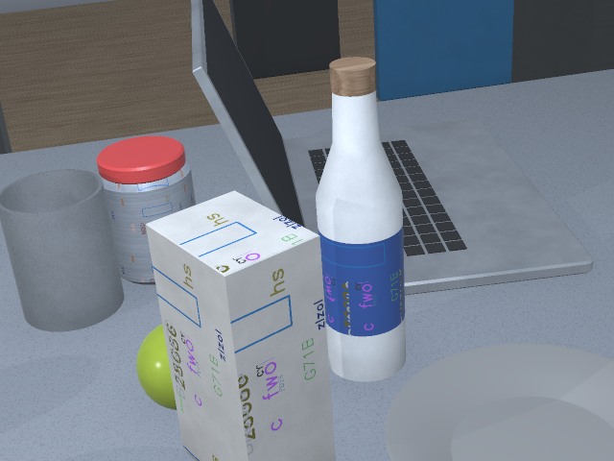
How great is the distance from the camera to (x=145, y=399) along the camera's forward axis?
0.673 metres

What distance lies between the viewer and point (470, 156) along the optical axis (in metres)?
0.994

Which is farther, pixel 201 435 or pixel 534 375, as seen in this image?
pixel 534 375

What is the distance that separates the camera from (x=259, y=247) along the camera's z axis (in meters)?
0.504

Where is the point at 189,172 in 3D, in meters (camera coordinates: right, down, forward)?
(-0.103, -0.051, 0.803)

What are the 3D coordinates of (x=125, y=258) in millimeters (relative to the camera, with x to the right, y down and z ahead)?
(-160, 25, 807)

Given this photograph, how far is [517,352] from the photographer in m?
0.663

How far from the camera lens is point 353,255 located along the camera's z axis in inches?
24.59

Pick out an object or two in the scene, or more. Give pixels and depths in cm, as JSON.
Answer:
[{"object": "mug", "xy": [61, 249], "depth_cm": 72.8}, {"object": "box", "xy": [245, 331], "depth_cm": 50.2}]

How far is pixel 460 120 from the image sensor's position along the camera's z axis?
3.573ft

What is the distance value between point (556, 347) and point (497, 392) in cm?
5.9

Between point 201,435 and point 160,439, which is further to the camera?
point 160,439

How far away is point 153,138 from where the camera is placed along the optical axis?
32.42 inches

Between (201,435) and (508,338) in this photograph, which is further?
(508,338)

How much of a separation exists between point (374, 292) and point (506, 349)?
11.0 cm

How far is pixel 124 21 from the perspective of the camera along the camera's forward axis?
4.450 meters

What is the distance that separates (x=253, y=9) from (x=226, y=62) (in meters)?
2.642

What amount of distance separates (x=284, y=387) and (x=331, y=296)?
12.8 cm
